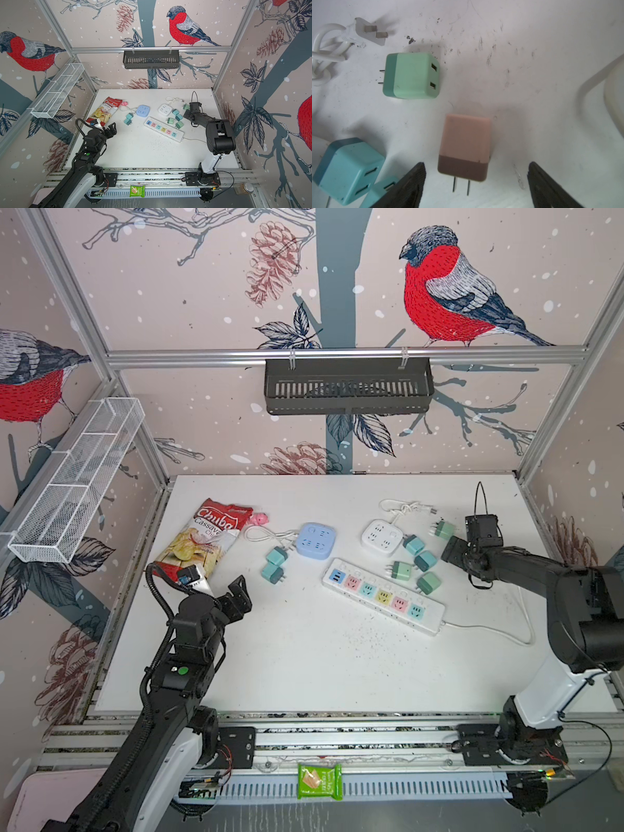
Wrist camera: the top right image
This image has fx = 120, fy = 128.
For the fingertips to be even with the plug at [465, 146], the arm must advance 1 cm.
